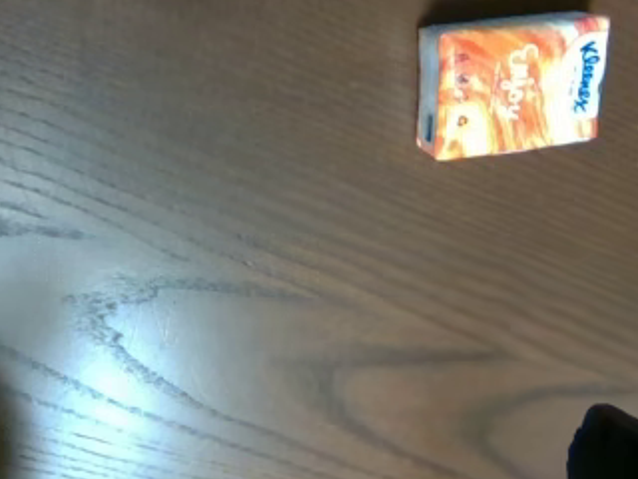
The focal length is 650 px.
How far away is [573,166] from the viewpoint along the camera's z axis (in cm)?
31.7

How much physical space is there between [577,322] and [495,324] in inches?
1.81

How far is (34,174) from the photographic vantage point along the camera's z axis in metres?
0.258

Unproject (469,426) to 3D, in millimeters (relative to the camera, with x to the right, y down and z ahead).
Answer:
(79, 99, 358)

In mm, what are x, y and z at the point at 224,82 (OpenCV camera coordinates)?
(-40, -65, 264)

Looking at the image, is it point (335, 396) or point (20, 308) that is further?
point (335, 396)

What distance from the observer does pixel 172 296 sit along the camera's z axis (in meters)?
0.291

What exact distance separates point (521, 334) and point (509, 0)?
0.540 ft

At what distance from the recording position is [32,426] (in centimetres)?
29.6

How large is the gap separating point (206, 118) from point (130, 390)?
0.133m

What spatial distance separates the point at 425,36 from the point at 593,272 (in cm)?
15.6

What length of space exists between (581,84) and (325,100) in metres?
0.105

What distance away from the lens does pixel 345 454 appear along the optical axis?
34.5 cm

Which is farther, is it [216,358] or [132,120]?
[216,358]

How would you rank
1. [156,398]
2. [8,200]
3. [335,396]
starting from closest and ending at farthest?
1. [8,200]
2. [156,398]
3. [335,396]

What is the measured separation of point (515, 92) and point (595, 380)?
181mm

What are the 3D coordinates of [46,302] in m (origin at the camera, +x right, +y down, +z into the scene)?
(-0.121, 0.028, 0.278)

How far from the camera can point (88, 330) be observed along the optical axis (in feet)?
0.941

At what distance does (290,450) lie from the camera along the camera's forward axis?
33.6cm

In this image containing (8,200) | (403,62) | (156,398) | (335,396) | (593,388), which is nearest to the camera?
(8,200)

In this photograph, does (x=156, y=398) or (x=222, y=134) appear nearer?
(x=222, y=134)

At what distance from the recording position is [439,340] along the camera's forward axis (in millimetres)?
334

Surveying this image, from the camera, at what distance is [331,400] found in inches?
13.04
